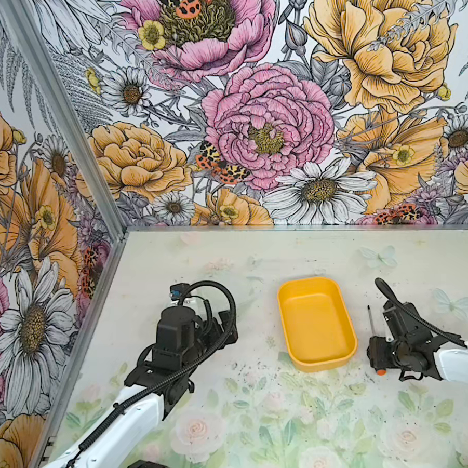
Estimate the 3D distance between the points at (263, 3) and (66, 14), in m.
0.409
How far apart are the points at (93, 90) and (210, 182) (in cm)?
36.2
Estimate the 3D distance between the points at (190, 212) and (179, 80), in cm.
41.6
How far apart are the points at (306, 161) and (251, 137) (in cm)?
16.4
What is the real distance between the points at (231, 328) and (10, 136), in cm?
61.0
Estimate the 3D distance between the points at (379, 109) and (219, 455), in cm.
88.0
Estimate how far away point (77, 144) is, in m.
1.013
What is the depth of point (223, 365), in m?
0.948
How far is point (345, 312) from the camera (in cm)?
97.0
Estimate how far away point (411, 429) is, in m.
0.853
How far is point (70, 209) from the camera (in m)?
1.014
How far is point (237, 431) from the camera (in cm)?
85.1
